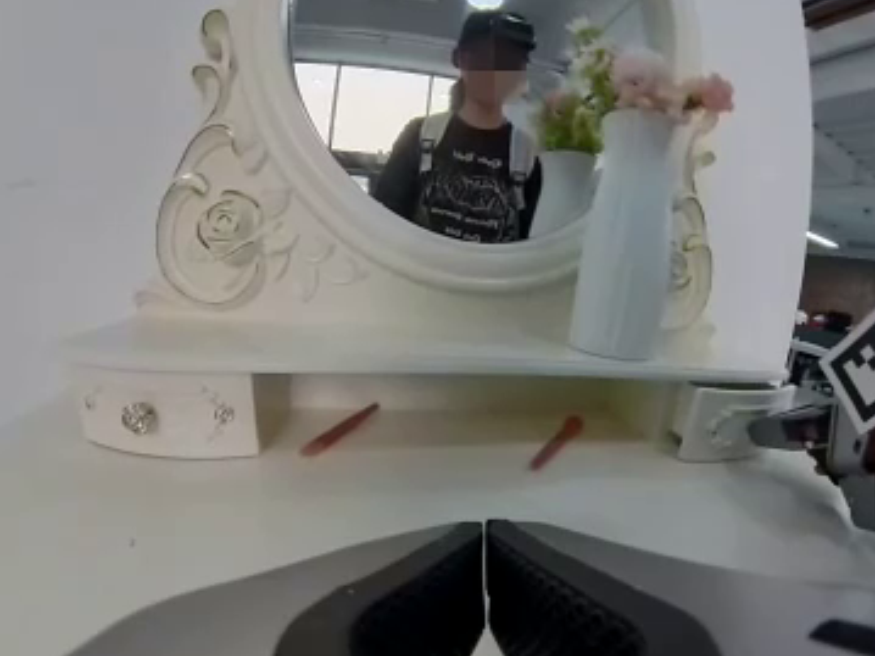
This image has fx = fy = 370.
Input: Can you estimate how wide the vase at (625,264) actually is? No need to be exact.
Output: Around 0.08 m across.
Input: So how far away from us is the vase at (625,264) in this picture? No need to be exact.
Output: Approximately 0.32 m.
